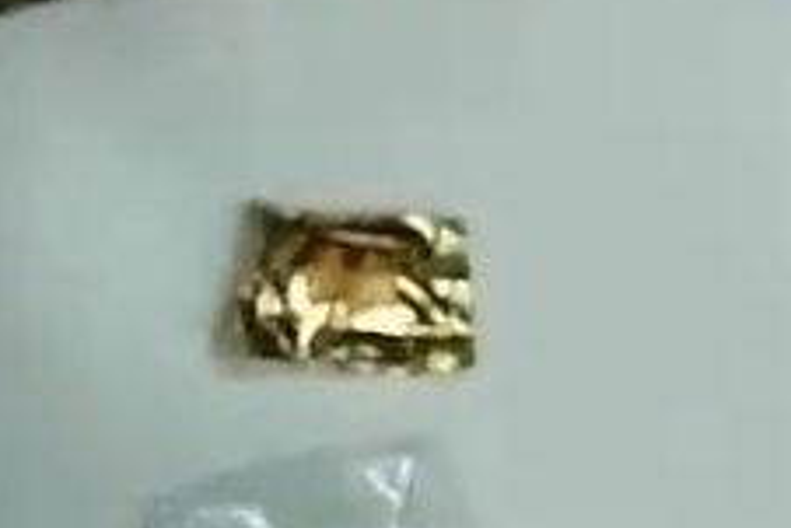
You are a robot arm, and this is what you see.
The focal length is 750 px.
A grasp on the gold sachet at [355, 284] requires a jaw opening of about 2.5 in.
The distance between the camera and the gold sachet at [355, 284] comes out to 7.7 in.
